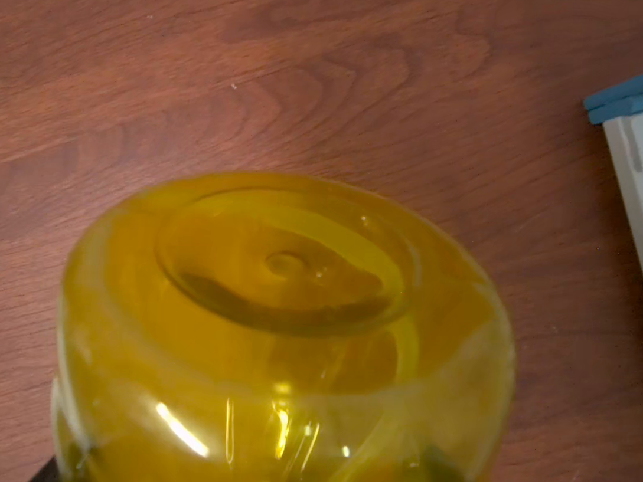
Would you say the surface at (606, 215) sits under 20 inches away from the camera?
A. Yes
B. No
A. Yes
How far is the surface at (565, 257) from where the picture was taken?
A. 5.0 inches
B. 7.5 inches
B. 7.5 inches
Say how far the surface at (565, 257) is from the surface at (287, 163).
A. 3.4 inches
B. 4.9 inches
B. 4.9 inches
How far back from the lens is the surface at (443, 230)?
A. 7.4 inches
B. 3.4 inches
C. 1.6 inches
A. 7.4 inches
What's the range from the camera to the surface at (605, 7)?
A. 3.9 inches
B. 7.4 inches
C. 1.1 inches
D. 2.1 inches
B. 7.4 inches
